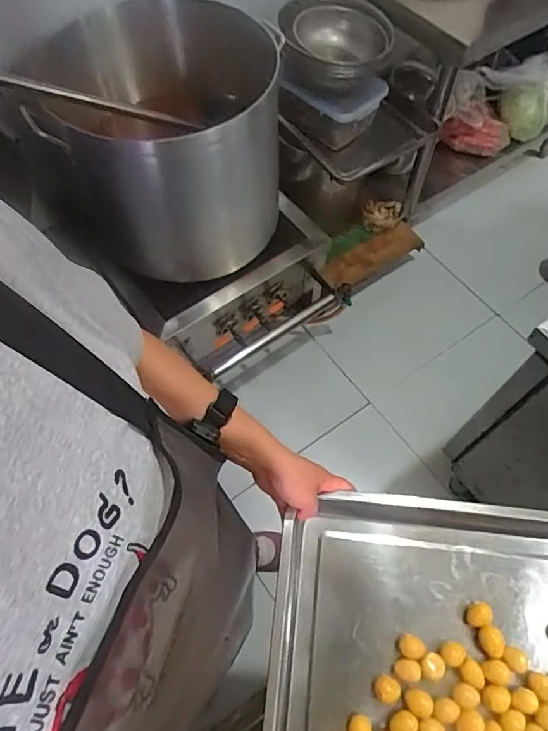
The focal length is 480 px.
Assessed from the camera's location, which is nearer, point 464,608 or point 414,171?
point 464,608

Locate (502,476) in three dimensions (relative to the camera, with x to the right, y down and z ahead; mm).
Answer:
(555, 271, 1160)

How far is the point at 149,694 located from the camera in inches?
10.85

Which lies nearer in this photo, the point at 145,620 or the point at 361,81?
the point at 145,620

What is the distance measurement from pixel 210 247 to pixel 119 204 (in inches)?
9.73

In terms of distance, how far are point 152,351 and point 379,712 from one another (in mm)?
477

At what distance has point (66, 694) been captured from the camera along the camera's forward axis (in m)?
0.24

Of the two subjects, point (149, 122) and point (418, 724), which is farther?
point (149, 122)

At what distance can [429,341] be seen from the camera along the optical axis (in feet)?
5.98

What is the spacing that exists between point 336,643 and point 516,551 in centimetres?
25.5

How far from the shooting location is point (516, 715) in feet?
1.70

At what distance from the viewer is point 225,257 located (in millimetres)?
1330

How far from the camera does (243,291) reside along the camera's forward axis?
1410mm

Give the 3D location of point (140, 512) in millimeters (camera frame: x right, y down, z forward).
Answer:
(-79, 87, 284)

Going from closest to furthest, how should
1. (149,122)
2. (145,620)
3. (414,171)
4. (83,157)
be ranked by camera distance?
(145,620), (83,157), (149,122), (414,171)

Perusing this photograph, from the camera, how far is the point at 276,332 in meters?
1.40

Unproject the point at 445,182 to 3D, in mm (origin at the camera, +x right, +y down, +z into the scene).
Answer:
(691, -735, 1955)

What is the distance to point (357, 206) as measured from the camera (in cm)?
182.6

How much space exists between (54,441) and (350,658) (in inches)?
18.79

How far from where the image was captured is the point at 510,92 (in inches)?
72.60

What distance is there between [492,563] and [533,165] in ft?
6.74

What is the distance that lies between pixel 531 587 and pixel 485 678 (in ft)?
0.40

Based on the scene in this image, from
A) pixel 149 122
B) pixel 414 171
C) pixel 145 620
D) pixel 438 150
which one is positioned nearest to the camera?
pixel 145 620
